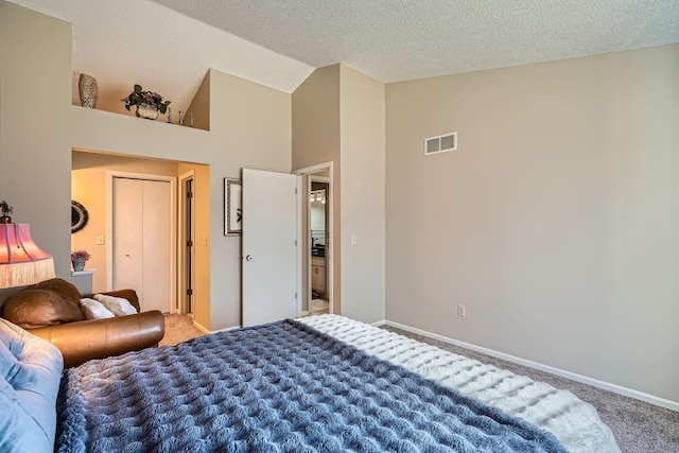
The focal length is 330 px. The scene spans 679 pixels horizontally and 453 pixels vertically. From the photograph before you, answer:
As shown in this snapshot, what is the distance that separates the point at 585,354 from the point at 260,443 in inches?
111

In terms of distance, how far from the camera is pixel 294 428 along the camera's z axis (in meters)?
1.07

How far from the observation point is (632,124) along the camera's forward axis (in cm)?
245

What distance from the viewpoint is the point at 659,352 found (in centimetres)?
235

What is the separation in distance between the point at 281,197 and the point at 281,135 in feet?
2.93

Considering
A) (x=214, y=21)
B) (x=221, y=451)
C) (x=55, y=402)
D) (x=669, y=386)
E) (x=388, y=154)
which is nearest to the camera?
(x=221, y=451)

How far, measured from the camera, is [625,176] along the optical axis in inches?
97.6

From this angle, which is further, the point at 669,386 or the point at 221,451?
the point at 669,386

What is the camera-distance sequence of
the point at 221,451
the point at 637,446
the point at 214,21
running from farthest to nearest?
the point at 214,21, the point at 637,446, the point at 221,451

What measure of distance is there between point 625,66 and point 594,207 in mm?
1069

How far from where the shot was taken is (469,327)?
11.0 feet

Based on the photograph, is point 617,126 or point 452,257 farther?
point 452,257

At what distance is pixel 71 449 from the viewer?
3.08ft

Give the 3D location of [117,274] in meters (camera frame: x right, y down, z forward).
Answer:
(-2.92, 0.63, 4.33)

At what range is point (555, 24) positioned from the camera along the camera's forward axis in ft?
7.73

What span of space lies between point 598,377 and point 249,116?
4377mm

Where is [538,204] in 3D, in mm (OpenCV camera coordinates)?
(1744, -195, 2893)

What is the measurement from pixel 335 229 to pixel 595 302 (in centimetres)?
244

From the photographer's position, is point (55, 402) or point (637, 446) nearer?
point (55, 402)

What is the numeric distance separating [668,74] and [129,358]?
3.84m

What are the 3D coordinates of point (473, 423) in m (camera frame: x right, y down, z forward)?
(0.45, 0.67, 1.11)

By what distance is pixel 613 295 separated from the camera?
2.53 m

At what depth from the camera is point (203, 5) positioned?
2750 mm
